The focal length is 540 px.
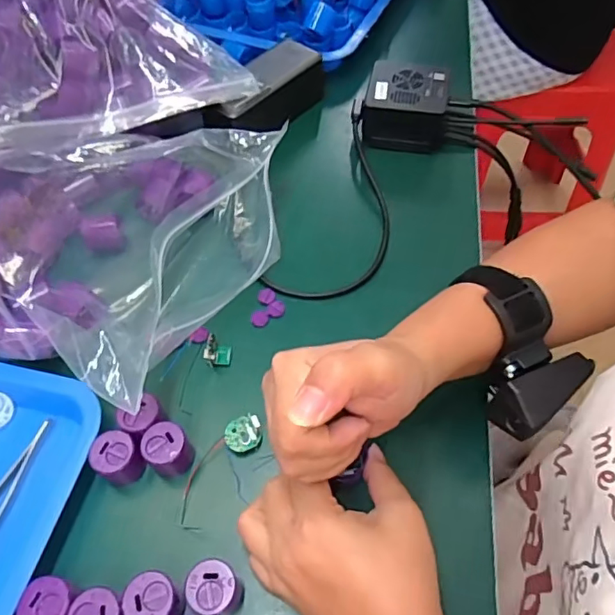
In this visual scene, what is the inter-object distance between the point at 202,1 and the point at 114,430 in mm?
515

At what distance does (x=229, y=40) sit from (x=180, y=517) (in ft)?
1.672

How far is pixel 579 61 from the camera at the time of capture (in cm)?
102.4

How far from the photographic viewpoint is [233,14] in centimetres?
62.8

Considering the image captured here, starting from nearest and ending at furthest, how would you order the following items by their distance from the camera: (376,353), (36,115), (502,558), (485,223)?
1. (376,353)
2. (502,558)
3. (36,115)
4. (485,223)

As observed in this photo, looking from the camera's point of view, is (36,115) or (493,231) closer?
(36,115)

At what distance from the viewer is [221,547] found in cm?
34.1

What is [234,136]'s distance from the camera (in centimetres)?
46.5

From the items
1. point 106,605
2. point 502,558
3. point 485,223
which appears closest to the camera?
point 106,605

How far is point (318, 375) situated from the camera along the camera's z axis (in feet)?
0.772

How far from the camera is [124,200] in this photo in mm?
505

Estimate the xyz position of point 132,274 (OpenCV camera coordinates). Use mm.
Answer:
(-162, -31, 502)

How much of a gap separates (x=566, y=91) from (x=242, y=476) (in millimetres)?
1008

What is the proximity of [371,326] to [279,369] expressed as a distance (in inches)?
7.24

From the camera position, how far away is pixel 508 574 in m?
0.361

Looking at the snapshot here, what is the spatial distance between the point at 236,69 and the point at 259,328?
24.6 cm

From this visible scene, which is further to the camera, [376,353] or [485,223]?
[485,223]

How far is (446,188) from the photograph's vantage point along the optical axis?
0.513 metres

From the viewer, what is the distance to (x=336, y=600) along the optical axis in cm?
27.4

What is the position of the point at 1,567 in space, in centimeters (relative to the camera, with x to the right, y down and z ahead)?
(-18.4, 15.6, 32.7)

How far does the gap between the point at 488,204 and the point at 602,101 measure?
30.5 centimetres

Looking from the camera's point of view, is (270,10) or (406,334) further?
(270,10)

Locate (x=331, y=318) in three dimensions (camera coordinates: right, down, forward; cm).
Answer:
(1.9, 0.9, 43.7)
